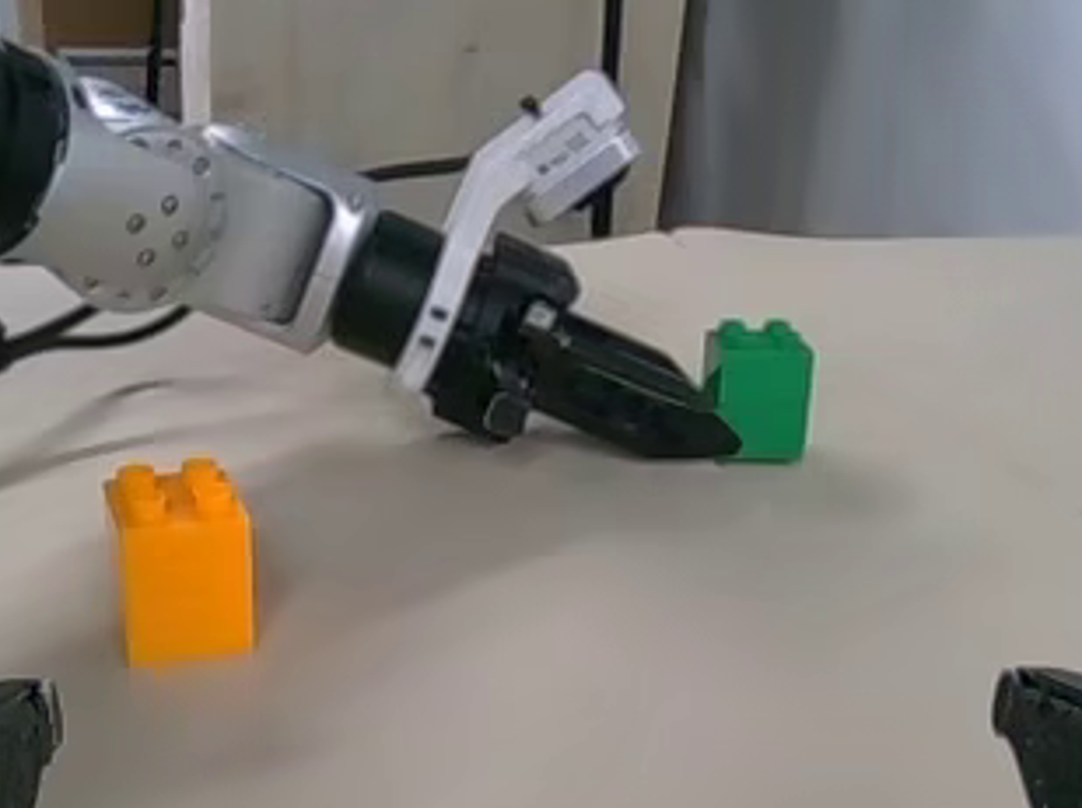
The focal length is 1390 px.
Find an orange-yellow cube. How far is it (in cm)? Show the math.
Pixel: (176, 522)
Edges: (173, 475), (196, 659)
Apparent size = sqrt((196 - 173)**2 + (659 - 475)**2) = 185 px
Real size ~ 4.7 cm
Depth = focal length * real size / apparent size = 1390 * 4.7 / 185 = 35.3 cm
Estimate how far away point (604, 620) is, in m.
0.375
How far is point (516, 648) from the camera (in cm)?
35.9
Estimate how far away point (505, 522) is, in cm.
42.3
